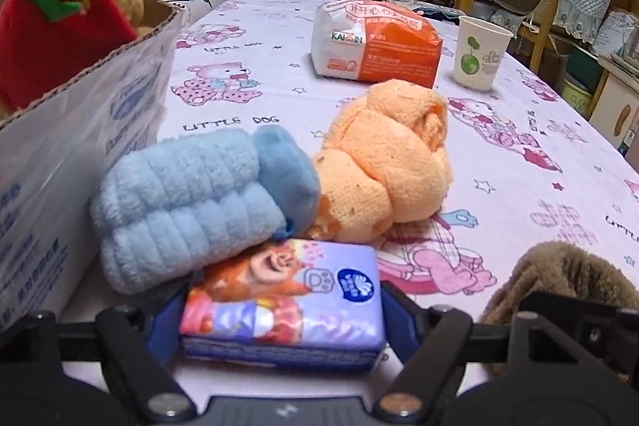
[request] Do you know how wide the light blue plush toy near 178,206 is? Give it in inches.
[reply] 1.7 inches
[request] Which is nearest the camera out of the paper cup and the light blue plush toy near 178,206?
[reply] the light blue plush toy
